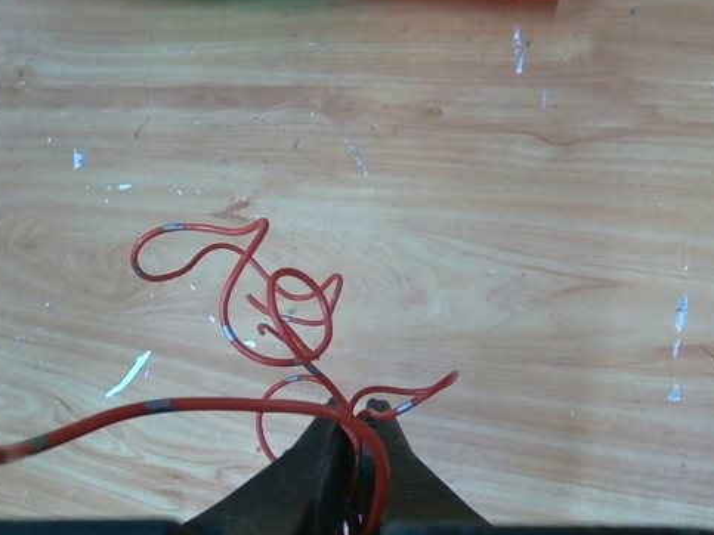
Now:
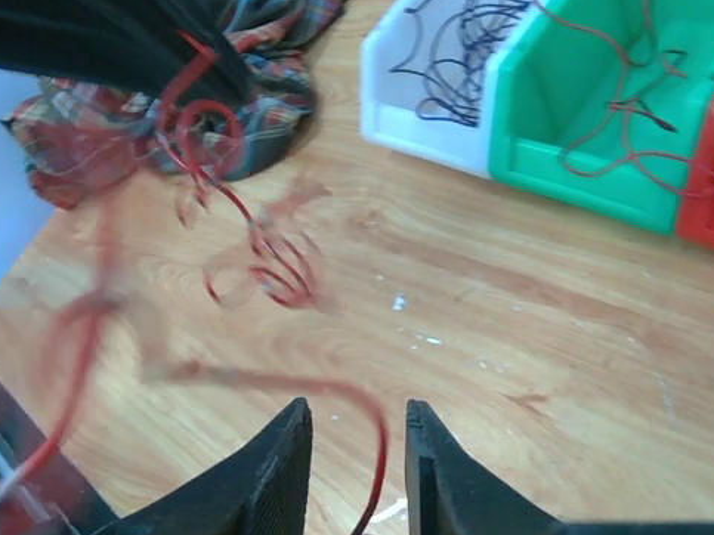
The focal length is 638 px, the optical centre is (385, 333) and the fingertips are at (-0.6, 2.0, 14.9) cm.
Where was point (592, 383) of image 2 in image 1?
[287, 170]
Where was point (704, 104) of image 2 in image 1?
out of view
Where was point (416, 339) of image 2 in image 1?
[106, 191]
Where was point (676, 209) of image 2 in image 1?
out of view
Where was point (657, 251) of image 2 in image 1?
[314, 17]
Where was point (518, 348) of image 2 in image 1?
[210, 162]
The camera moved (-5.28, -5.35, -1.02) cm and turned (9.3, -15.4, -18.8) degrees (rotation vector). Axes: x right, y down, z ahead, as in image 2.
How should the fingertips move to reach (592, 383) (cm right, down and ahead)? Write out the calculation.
In image 1: (287, 170)
Lens distortion: small
Corrected for the turn = (287, 170) rotated by (-9.3, 15.4, 18.8) degrees = (497, 281)
Disparity in y = 281 - 383 = -102 px
Pixels from centre = 281 - 333 = -52 px
Depth = (focal length * move down - pixels from centre * move ahead) / disparity = (638 * (-5.35) - (-52) * (-1.02)) / (-102) = (-3413.3 - 53.04) / (-102) = -3466.34 / (-102) = 34.0 cm
Right of the camera = (x - centre x) * depth / focal length = (592 - 385) * 34.0 / 638 = 11.0 cm
Down from the camera = (y - centre y) * depth / focal length = (383 - 333) * 34.0 / 638 = 2.7 cm
Offset = (right, down, depth) - fingertips = (11.0, 2.7, 34.0) - (-0.6, 2.0, 14.9) = (11.6, 0.7, 19.1) cm
Between the fingers? no
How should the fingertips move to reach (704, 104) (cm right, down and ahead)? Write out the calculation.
In image 1: out of view, so can't triangulate
Depth ≈ 29.3 cm
Right of the camera ≈ 14.8 cm
Down from the camera ≈ -10.6 cm
Offset = (right, down, depth) - fingertips = (14.8, -10.6, 29.3) - (-0.6, 2.0, 14.9) = (15.4, -12.6, 14.4) cm
Between the fingers? no
